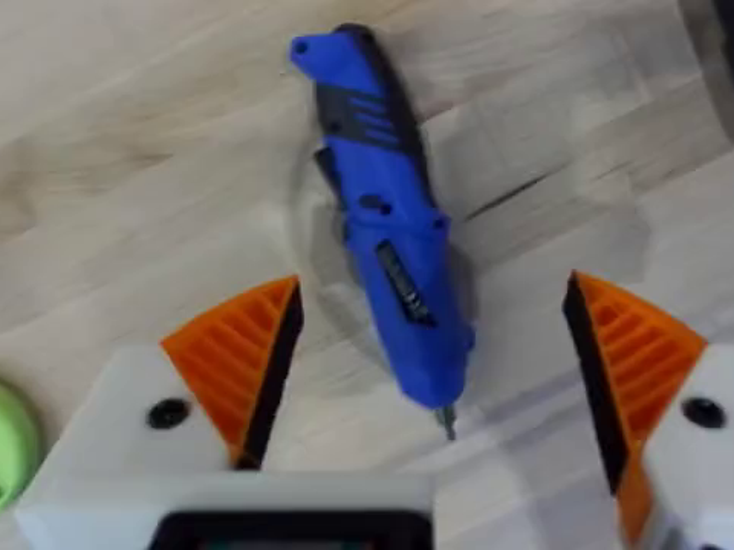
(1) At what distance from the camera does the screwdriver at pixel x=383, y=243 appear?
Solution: Looks like 11.2 in.
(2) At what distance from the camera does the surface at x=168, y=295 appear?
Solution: Looks like 13.4 in.
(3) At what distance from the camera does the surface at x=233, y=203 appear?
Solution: Looks like 13.0 in.
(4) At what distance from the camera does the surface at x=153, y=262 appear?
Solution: Looks like 13.3 in.
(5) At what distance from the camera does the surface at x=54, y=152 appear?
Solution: Looks like 13.1 in.
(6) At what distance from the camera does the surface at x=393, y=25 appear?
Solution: Looks like 12.1 in.
